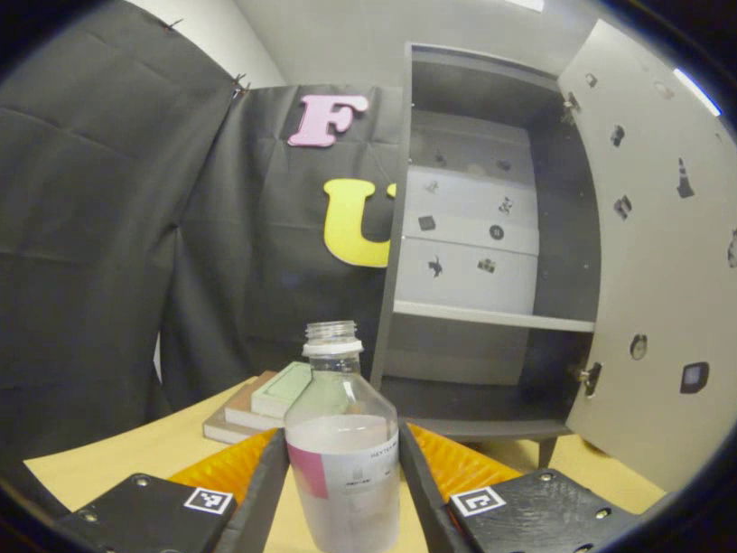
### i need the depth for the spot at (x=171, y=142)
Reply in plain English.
Around 30 inches.

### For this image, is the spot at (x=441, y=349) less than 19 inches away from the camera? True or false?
false

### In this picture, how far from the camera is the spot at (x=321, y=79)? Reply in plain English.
Roughly 87 inches from the viewpoint.

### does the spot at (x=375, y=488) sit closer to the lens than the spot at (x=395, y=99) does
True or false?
true

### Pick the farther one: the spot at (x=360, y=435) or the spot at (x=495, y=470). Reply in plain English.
That's the spot at (x=360, y=435).

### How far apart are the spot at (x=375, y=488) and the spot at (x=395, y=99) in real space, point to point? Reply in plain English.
Roughly 54 inches in a straight line.

